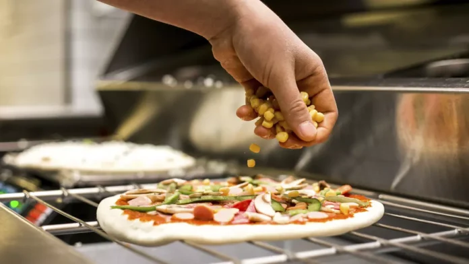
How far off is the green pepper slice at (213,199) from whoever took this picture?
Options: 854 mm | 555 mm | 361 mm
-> 854 mm
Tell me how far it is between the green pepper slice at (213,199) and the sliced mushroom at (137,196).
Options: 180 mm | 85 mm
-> 85 mm
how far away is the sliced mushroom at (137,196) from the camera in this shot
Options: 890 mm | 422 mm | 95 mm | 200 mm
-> 890 mm
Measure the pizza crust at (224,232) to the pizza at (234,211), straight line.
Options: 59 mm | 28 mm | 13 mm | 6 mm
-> 59 mm
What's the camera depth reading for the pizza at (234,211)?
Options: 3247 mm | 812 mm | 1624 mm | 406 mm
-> 812 mm
